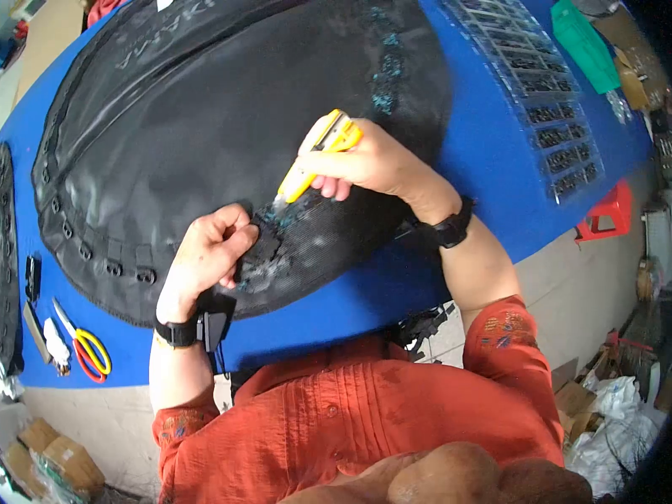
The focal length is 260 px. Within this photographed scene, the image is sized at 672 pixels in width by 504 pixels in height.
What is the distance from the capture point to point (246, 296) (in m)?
0.329

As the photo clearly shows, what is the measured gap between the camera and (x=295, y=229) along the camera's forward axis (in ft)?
1.089

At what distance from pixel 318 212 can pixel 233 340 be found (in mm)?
217

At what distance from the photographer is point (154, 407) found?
270 millimetres

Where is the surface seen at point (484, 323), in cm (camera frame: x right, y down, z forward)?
(19.6, 9.3, 28.7)

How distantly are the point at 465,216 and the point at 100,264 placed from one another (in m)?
0.549

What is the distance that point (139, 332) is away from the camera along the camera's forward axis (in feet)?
1.020

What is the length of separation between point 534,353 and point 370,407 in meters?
0.189

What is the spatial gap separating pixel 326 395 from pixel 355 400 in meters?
0.034

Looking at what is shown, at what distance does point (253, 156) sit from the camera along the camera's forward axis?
316mm

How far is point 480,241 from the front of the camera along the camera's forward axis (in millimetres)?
271

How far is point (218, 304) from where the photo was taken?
0.323 m

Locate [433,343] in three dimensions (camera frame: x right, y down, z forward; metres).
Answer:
(0.479, 0.438, 1.134)

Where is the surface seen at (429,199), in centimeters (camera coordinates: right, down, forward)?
(9.7, -5.3, 24.9)

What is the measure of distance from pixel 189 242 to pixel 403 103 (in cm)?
35.3

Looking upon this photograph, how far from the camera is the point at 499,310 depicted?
279mm

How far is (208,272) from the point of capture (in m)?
0.249
